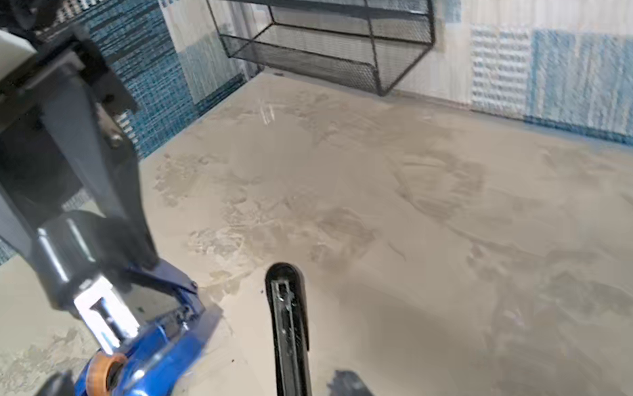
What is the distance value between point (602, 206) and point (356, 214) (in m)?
0.232

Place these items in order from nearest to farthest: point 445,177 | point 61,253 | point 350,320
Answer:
point 61,253 → point 350,320 → point 445,177

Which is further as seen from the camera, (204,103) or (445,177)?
(204,103)

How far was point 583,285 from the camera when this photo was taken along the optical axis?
476mm

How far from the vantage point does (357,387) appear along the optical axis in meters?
0.094

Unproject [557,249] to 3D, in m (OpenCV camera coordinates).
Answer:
(0.215, 0.040, 0.508)

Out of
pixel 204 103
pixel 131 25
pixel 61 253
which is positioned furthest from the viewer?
pixel 204 103

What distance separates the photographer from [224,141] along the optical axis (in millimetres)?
749

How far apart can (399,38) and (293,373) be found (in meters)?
0.492

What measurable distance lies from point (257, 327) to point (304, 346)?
0.128m

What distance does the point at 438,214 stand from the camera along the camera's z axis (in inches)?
22.13

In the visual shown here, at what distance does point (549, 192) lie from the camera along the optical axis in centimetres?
55.9

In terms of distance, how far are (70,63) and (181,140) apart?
1.993ft

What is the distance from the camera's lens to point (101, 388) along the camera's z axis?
377 millimetres

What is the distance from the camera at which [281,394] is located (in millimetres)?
364

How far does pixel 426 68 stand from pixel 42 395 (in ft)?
2.326

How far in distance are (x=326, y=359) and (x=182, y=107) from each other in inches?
22.57

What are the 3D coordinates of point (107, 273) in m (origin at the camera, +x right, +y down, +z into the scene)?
(-0.072, 0.025, 0.149)

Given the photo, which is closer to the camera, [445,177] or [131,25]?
[445,177]

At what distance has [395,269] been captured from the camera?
51.6 centimetres

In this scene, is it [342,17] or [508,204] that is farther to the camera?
[342,17]

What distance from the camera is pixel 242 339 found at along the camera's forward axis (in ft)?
1.570

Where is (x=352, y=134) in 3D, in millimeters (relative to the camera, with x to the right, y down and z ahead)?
(46, -90, 698)
